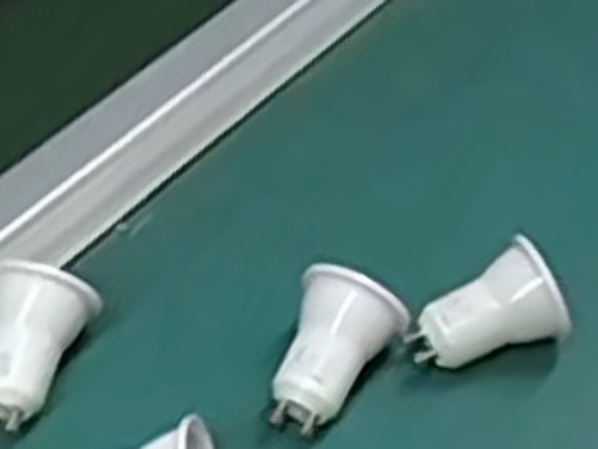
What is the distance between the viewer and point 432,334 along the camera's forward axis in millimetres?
392

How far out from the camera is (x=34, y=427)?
1.287 ft

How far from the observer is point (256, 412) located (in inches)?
15.23

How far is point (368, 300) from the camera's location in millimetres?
382

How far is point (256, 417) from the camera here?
0.386m

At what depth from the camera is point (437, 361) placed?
0.395 m
